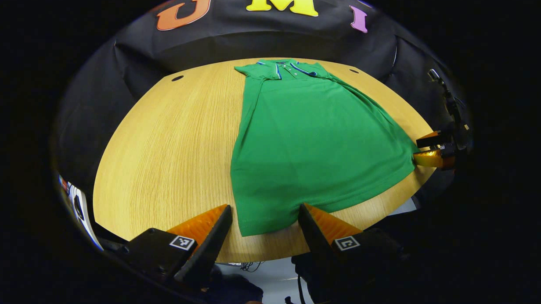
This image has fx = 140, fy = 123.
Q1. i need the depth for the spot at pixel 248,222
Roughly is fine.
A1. approx. 13 cm

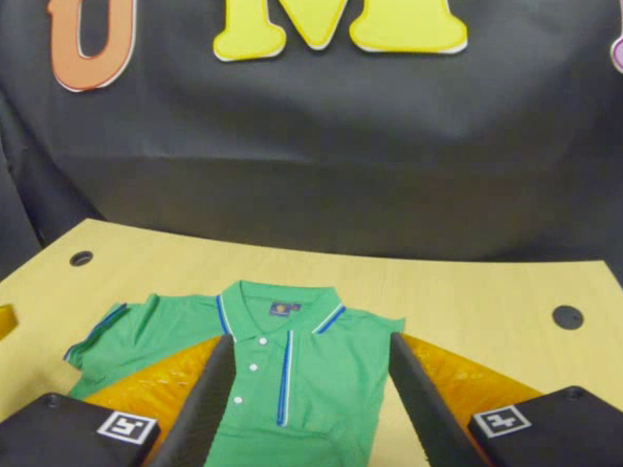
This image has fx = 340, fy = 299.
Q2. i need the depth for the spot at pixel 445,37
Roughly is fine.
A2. approx. 32 cm

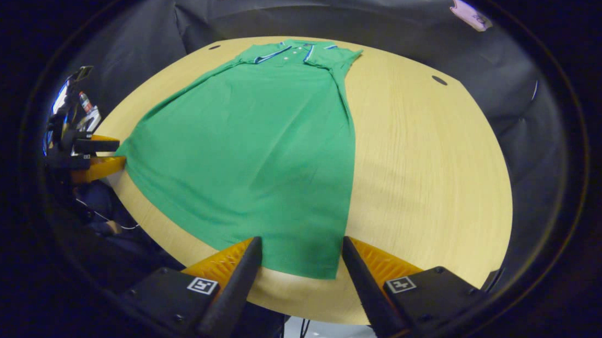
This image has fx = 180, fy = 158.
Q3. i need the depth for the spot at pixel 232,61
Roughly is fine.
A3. approx. 33 cm

